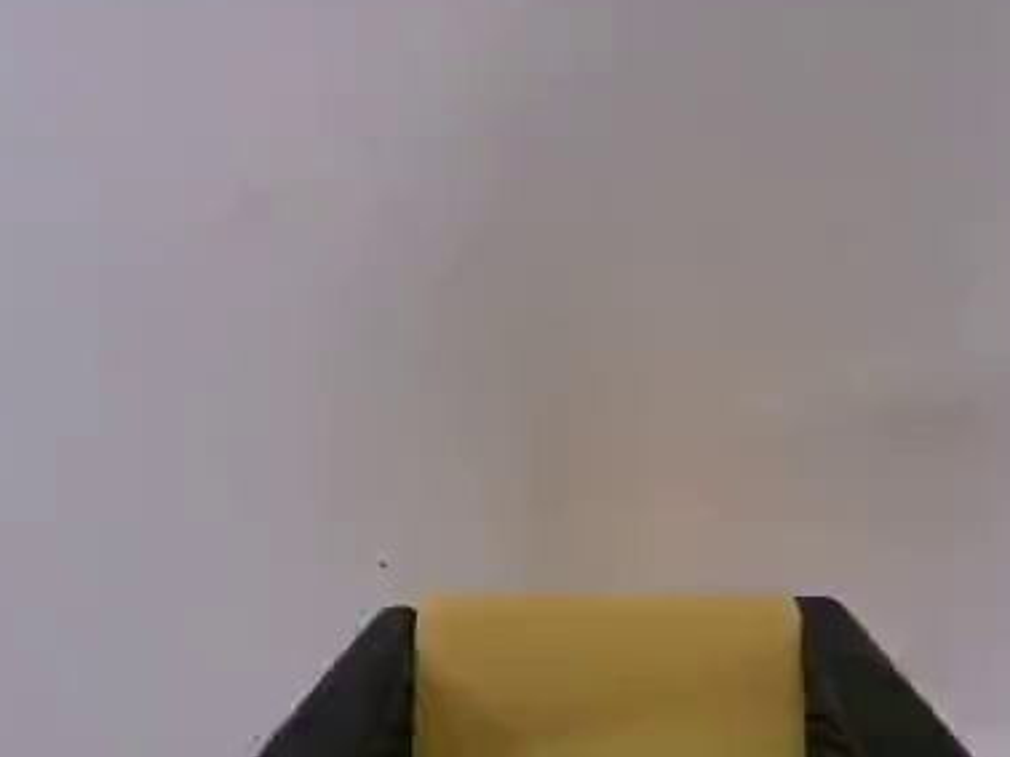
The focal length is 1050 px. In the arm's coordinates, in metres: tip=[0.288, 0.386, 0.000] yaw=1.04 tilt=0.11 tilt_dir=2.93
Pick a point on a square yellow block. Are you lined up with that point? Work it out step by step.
Square yellow block: pixel (607, 747)
Spot straight below the gripper: (622, 662)
Offset right in the image ≈ -0.001 m
Offset up in the image ≈ 0.002 m
Image right, in the arm's axes = (cos(yaw), sin(yaw)) = (cos(1.04), sin(1.04)) = (0.506, 0.862)
Image up, in the arm's axes = (-sin(yaw), cos(yaw)) = (-0.862, 0.506)
Move = offset right × image right + offset up × image up = -0.001 × (0.506, 0.862) + 0.002 × (-0.862, 0.506) = (-0.002, 0.000) m
Target = tip + move = (0.288, 0.386) + (-0.002, 0.000) = (0.286, 0.386) m
Distance to move = √((-0.002)² + 0.000²) = 0.002 m
Lined up (within 0.02 m)? 0.002 < 0.02, so yes
